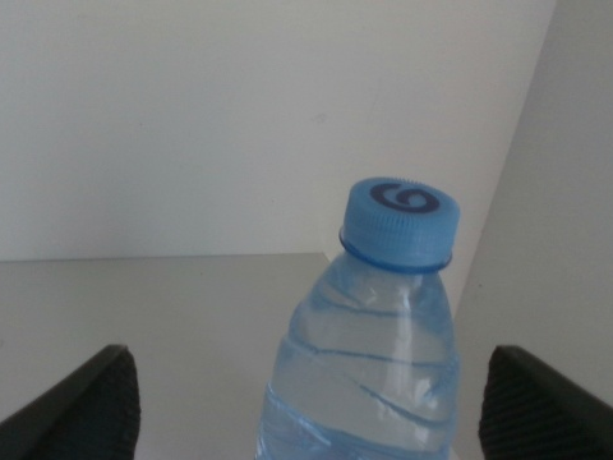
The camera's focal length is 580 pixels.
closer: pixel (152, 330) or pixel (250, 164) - Pixel (152, 330).
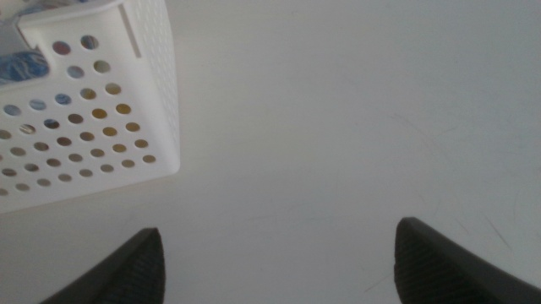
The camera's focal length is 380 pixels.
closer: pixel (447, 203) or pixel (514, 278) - Pixel (514, 278).
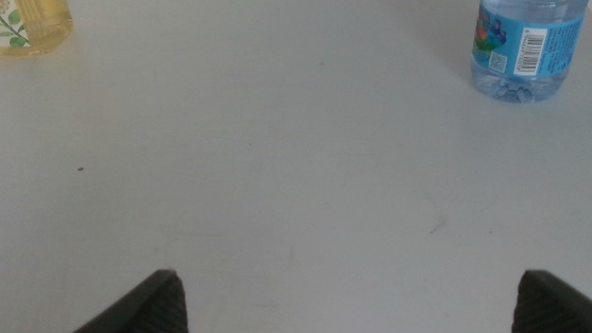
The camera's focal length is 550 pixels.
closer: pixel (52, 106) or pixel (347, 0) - Pixel (52, 106).
